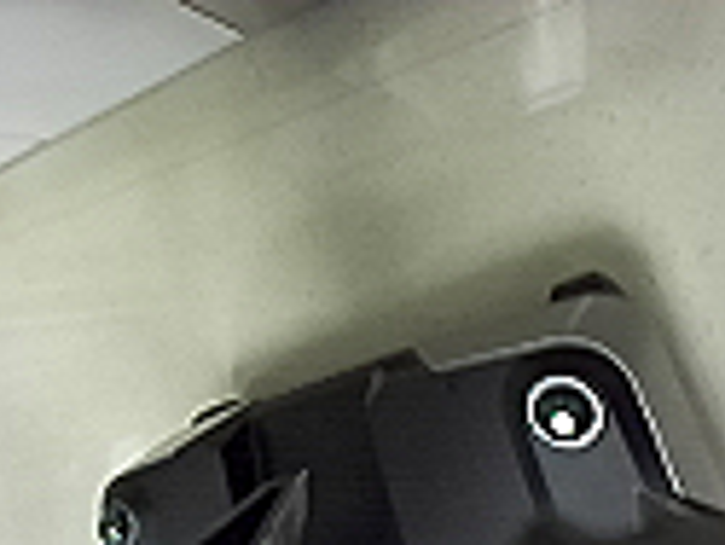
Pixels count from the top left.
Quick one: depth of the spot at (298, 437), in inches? 22.4 inches
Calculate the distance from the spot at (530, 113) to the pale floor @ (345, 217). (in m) 0.301 meters
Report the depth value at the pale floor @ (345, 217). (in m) 0.789 meters
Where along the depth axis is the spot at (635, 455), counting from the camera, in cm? 35.6 centimeters
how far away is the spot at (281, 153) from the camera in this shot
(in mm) 839 millimeters
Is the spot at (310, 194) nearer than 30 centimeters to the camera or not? No
